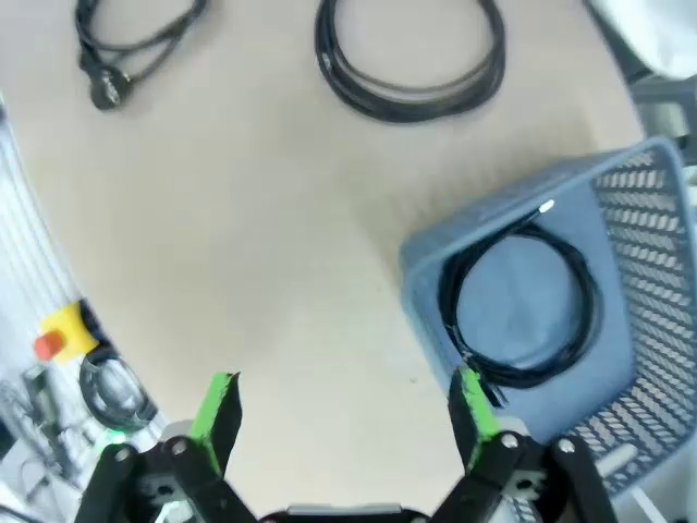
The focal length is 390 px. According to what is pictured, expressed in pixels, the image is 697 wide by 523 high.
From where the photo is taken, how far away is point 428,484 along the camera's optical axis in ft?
1.329

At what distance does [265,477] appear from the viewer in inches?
15.93

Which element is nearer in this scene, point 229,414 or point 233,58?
point 229,414

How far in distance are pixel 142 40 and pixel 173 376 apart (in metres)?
0.339

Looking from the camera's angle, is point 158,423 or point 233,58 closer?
point 233,58

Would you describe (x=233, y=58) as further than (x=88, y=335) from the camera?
No

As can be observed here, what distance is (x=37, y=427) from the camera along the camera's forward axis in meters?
0.512

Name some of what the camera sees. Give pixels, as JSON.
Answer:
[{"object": "cable", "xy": [524, 376]}]

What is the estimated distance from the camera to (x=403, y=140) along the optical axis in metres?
0.318

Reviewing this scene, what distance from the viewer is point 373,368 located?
0.369 meters

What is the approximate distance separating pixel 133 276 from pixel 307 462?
269mm

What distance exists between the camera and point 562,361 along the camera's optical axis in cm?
35.1

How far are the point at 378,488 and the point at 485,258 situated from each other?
28.5cm

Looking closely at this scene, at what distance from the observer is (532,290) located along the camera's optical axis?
34.3 centimetres

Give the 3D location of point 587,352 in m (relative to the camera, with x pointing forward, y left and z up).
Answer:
(0.350, -0.247, -0.085)

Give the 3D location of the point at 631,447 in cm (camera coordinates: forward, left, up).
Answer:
(30.1, -29.0, -18.2)

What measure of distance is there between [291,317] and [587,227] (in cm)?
29.5

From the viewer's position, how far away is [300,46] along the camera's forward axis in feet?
0.979
